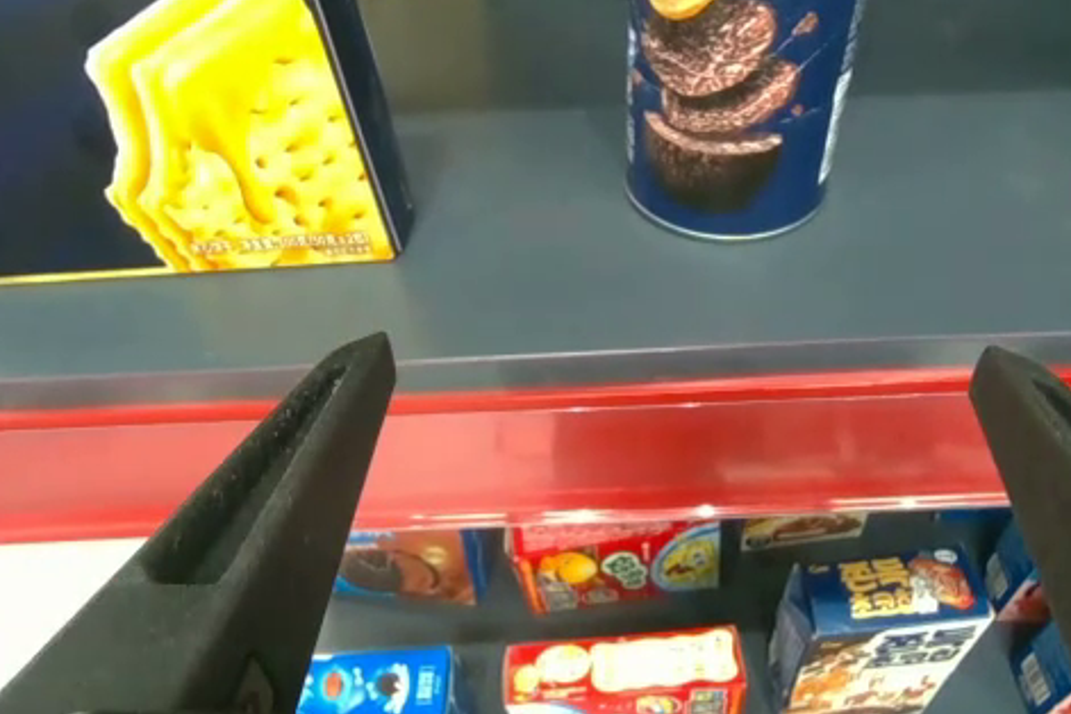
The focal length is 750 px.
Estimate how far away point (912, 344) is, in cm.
21.3
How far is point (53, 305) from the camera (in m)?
0.229
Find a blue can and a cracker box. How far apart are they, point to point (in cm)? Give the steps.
Blue can: at (742, 55), depth ≈ 19.7 cm
Cracker box: at (883, 619), depth ≈ 38.0 cm
Difference in the image plane ≈ 22.6 cm
Depth difference = 38.0 - 19.7 = 18.3 cm
Total distance = sqrt(difference in the image plane^2 + depth difference^2) = sqrt(22.6^2 + 18.3^2) = 29.1 cm
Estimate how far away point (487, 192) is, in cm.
25.8
